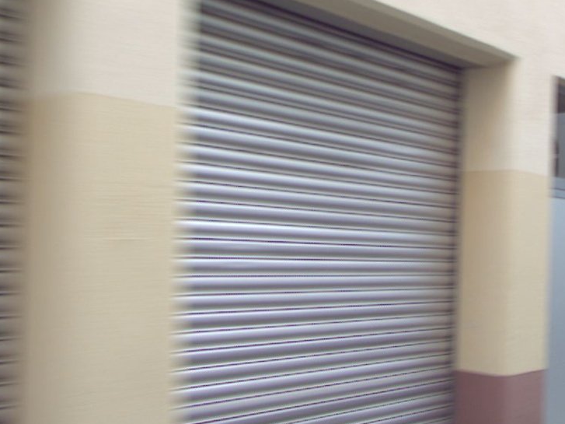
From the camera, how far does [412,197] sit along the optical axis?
17.5 ft

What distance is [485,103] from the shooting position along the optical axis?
222 inches

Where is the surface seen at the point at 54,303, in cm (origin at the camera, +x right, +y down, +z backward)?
(-95, 36, -319)

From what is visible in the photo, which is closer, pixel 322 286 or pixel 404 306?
pixel 322 286

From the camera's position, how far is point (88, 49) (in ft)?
10.3

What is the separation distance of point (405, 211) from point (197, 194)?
1795 millimetres

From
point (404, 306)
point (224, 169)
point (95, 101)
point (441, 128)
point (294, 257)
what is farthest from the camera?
point (441, 128)

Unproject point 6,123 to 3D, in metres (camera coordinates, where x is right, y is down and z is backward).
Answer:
(-1.18, -0.36, -3.32)

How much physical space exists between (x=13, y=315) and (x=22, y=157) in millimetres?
654

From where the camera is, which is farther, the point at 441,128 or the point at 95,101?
the point at 441,128

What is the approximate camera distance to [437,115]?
5.67m

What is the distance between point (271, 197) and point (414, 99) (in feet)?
4.97

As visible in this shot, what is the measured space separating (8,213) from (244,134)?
4.51 ft

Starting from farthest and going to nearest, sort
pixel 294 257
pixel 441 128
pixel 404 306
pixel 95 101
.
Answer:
pixel 441 128
pixel 404 306
pixel 294 257
pixel 95 101

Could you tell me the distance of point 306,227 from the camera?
14.9 feet

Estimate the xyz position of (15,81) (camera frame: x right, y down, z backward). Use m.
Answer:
(-1.15, -0.54, -3.37)

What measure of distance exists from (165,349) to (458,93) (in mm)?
3026

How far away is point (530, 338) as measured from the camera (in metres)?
5.58

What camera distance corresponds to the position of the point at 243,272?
4.23 m

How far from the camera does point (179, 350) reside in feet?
12.9

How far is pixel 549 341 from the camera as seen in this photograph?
5.76 metres

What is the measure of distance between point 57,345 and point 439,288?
10.6ft
